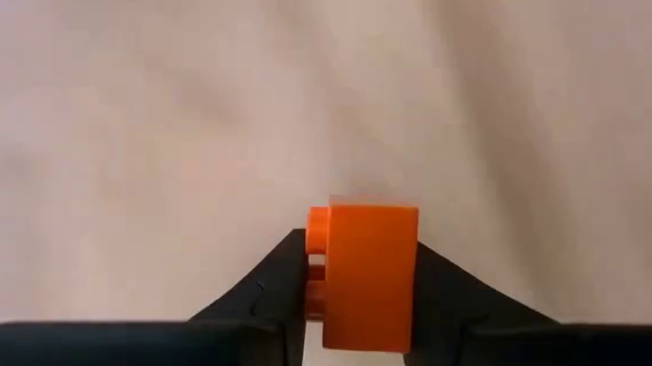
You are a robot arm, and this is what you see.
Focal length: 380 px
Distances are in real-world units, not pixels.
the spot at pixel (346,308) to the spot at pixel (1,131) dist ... 193 millimetres
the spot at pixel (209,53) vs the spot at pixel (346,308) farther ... the spot at pixel (209,53)
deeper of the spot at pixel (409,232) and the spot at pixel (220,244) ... the spot at pixel (220,244)
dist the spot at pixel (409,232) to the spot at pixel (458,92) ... 100 millimetres
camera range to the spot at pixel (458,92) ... 160 millimetres
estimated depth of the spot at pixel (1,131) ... 174 millimetres
